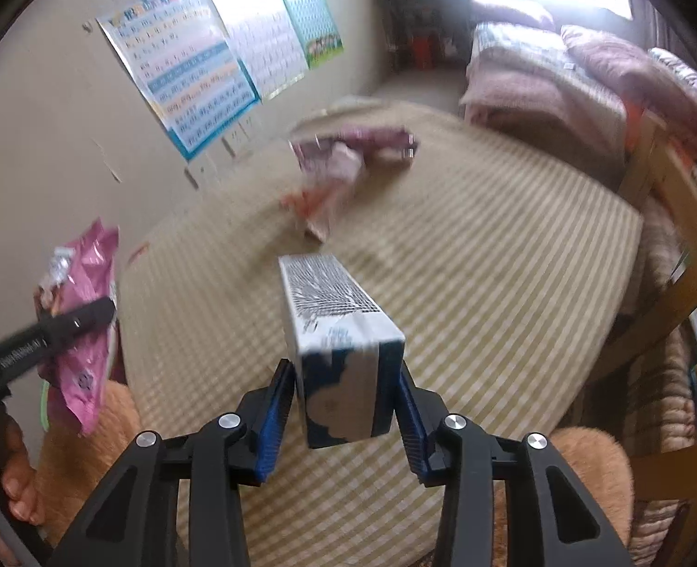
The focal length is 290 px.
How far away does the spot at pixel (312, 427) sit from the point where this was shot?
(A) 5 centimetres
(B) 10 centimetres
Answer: B
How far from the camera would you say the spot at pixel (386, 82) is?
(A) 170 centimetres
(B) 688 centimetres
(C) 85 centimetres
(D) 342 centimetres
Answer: A
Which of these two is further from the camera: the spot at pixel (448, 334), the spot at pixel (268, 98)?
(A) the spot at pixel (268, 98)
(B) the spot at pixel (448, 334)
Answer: A
